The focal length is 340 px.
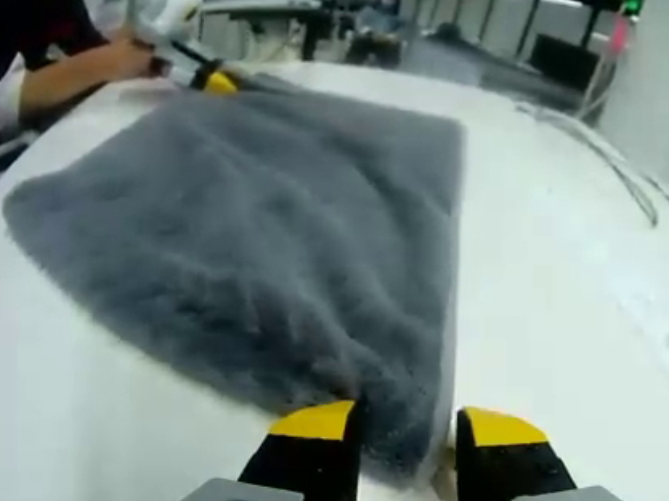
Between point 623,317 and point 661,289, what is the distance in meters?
0.099

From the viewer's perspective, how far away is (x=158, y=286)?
0.138 metres

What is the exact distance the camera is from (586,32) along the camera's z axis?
7.745ft

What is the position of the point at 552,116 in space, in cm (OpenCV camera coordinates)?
(53.0, -34.4, 67.9)

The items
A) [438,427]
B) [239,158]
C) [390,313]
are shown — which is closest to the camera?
[438,427]

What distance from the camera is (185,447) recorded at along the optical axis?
0.340 ft

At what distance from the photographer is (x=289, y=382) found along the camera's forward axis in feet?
0.393

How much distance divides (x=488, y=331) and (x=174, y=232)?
0.169 meters

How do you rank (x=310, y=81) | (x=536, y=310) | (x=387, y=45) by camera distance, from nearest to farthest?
1. (x=536, y=310)
2. (x=310, y=81)
3. (x=387, y=45)

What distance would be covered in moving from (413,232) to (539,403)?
0.372ft

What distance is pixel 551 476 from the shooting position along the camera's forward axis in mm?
54

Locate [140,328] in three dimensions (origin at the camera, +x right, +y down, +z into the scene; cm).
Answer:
(-8.8, 3.4, 13.3)

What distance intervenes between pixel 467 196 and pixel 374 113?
5.00 inches

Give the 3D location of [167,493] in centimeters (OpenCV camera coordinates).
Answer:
(-6.5, 8.4, 8.8)

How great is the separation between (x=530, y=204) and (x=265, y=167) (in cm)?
23.4

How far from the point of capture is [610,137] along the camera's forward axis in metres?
1.811

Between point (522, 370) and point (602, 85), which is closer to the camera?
point (522, 370)

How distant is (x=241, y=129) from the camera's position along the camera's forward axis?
260 mm

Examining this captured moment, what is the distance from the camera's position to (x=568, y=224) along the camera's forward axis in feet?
0.856

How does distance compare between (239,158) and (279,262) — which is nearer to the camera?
(279,262)

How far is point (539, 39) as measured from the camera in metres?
2.759

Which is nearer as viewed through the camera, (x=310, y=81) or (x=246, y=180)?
(x=246, y=180)

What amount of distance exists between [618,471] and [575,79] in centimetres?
329.2
